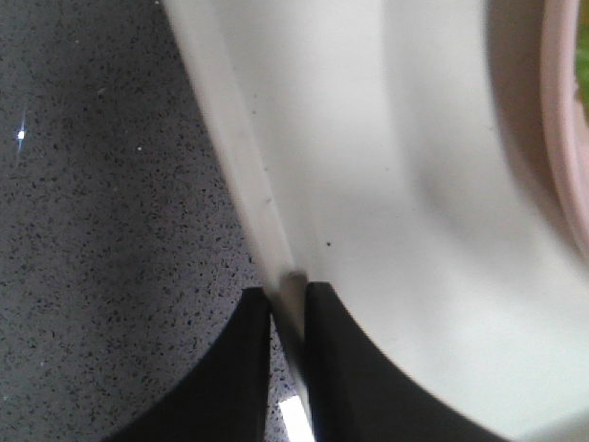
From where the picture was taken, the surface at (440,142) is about 13 cm away.
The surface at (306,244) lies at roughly 13 cm from the camera.
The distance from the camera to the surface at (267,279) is 13 cm.
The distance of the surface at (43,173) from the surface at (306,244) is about 18 cm.
